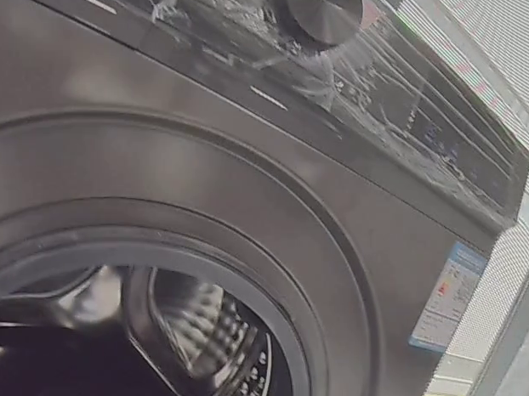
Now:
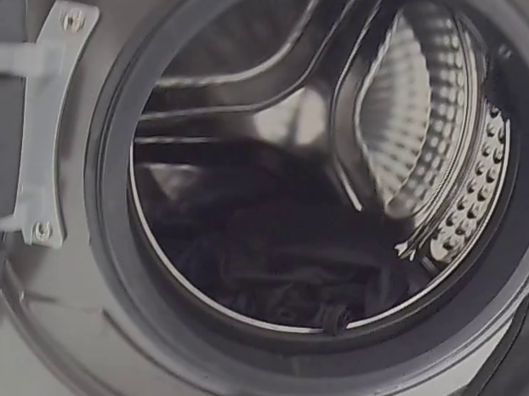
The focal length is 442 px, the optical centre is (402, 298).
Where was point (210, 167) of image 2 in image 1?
[18, 349]
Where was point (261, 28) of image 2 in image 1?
hidden
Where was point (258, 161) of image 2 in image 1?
[62, 343]
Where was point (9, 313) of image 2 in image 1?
out of view
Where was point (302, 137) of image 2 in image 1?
[99, 317]
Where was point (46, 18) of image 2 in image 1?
out of view
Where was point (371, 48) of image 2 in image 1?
hidden
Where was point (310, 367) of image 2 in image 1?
out of view
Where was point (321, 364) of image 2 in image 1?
out of view
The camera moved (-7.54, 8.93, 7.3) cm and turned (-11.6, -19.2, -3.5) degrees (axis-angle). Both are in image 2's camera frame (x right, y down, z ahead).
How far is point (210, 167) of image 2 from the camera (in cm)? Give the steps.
In image 1: (18, 349)
Lens distortion: too large to triangulate
Estimated depth ≈ 48.6 cm
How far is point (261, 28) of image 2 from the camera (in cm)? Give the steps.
In image 1: hidden, so can't triangulate
Estimated depth ≈ 42.0 cm
